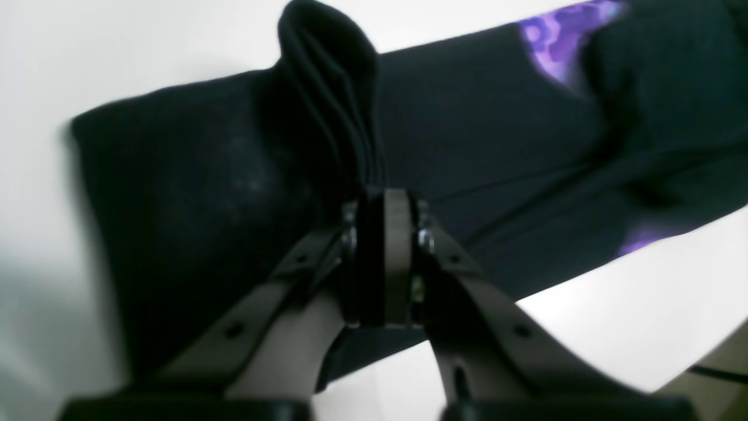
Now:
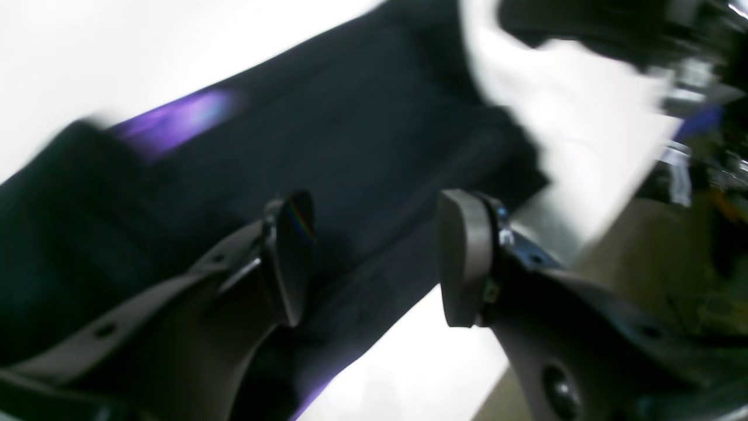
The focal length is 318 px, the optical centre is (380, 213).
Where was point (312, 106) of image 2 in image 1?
[655, 32]
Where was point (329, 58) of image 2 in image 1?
out of view
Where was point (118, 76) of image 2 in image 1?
out of view
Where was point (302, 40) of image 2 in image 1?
out of view
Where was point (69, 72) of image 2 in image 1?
out of view
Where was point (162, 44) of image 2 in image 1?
out of view
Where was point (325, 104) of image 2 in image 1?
[664, 32]
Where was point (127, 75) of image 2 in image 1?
out of view
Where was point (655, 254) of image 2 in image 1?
out of view
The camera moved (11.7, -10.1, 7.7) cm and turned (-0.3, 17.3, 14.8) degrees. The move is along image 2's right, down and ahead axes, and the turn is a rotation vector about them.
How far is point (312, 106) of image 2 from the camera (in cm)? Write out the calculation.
Same point in image 1: (655, 32)
Lens distortion: small
Without the rotation = (655, 32) rotated by (0.3, -17.3, -14.8) degrees = (477, 16)
Disparity in x = 477 - 312 = 165 px
Pixels from centre = 477 - 380 = 97 px
Depth = (focal length * move right - pixels from centre * move ahead) / disparity = (318 * 11.7 - 97 * 7.7) / 165 = (3720.6 - 746.9) / 165 = 2973.7 / 165 = 18.0 cm
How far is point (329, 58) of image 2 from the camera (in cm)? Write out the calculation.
Same point in image 1: out of view, so can't triangulate
Depth by eye ~ 18.3 cm
